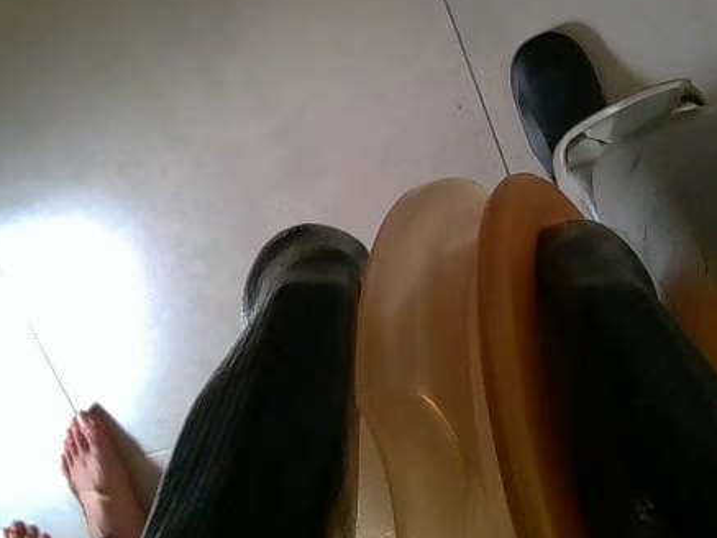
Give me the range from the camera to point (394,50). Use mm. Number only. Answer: 566
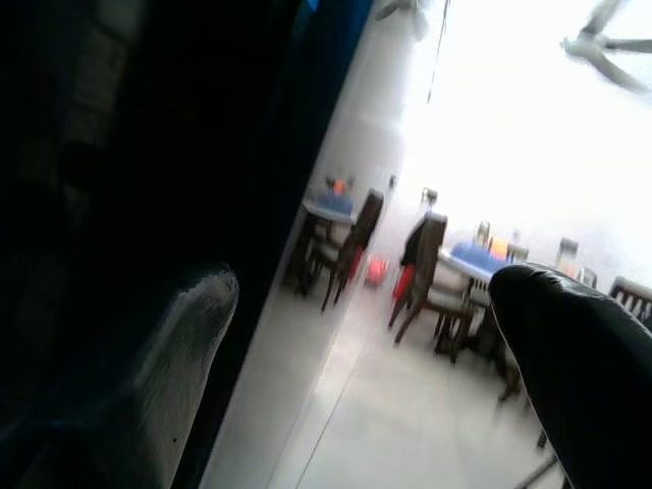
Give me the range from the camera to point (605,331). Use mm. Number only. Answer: 66
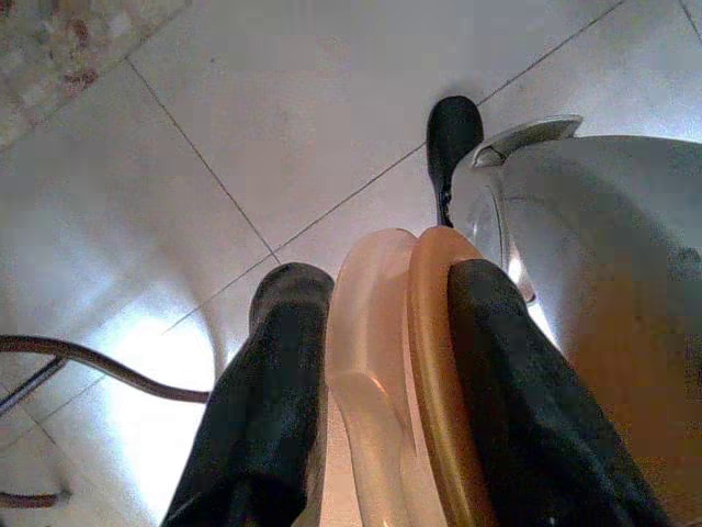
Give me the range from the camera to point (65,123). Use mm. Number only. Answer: 606
